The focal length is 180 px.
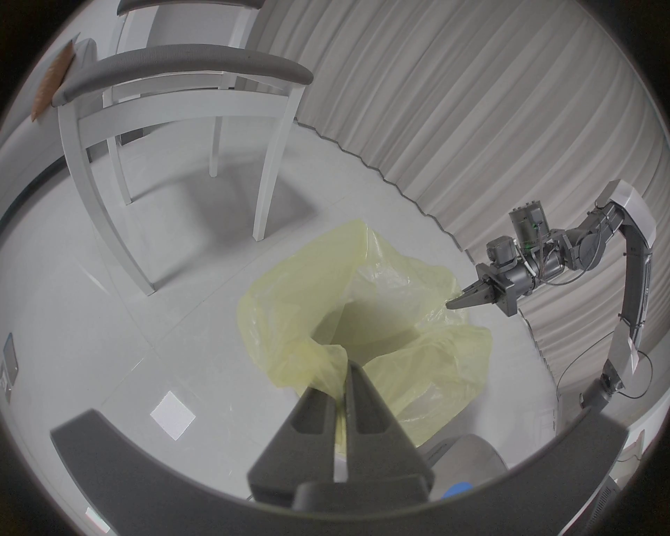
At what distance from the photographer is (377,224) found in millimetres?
859

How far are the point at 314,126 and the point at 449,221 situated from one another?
1.312 m

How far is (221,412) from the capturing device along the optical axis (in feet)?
0.871

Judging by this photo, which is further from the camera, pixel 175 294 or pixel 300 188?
pixel 300 188

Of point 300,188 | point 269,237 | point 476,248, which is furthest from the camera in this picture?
point 476,248

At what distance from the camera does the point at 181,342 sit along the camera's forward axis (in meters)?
0.300

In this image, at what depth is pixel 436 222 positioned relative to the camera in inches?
49.85

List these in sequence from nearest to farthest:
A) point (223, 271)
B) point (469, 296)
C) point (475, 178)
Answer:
point (469, 296), point (223, 271), point (475, 178)

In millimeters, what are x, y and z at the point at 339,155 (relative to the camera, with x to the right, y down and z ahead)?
(33, -818, 1164)

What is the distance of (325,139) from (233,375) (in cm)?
158.7

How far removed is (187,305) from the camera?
344 millimetres

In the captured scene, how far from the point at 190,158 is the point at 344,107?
110.2 centimetres

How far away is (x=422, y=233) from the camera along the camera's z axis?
1.031 metres

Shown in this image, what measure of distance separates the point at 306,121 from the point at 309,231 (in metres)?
1.226

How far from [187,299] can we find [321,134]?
4.778ft

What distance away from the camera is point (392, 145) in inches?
43.73

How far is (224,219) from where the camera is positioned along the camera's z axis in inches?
20.00

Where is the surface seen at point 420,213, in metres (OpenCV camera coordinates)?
(0.626, -0.407, 1.211)

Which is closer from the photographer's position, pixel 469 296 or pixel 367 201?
pixel 469 296

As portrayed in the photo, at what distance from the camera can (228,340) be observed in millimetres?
352

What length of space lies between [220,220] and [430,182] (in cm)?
130.2

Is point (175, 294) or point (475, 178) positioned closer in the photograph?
point (175, 294)

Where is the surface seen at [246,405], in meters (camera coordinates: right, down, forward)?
(-0.186, 0.285, 0.296)
